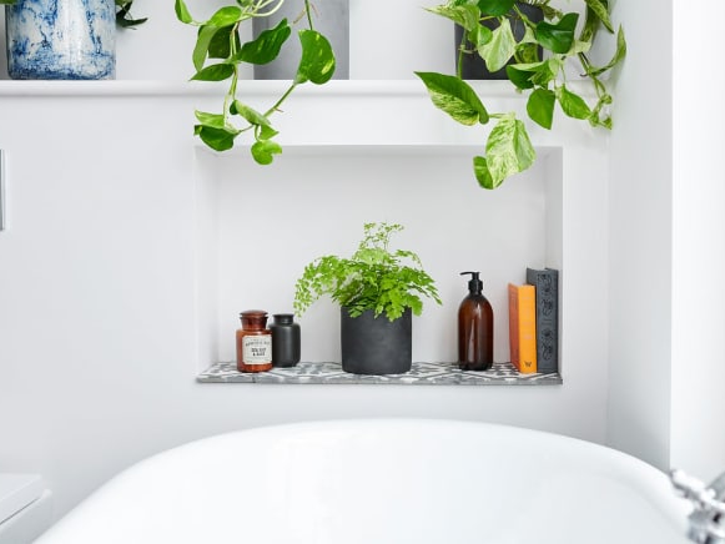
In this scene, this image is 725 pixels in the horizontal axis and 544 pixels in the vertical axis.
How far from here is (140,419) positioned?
69.8 inches

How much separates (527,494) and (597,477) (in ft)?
0.52

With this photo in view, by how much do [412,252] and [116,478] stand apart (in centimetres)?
93

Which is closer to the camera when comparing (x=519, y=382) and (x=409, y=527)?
(x=409, y=527)

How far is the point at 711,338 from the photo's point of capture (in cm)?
130

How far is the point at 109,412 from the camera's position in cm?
178

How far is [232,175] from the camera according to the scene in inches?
77.7

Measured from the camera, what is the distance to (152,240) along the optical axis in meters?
1.76

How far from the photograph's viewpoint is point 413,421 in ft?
4.95

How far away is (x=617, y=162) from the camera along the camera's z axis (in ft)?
5.39

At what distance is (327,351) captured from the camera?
6.45 feet

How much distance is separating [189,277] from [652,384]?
96 cm

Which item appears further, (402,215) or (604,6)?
(402,215)

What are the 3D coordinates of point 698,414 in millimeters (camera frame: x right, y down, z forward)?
(543, 231, 1310)

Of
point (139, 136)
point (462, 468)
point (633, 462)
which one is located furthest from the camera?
point (139, 136)

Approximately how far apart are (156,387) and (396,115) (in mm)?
780

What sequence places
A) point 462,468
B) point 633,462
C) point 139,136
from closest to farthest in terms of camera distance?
point 633,462, point 462,468, point 139,136

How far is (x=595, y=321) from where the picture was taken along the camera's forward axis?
1724 millimetres

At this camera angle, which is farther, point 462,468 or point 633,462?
point 462,468

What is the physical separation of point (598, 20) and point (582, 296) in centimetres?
58

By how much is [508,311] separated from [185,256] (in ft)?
2.49

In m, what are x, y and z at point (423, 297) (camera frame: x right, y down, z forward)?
(0.15, 0.06, 1.98)

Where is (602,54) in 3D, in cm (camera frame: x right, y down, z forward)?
(52, -47, 175)
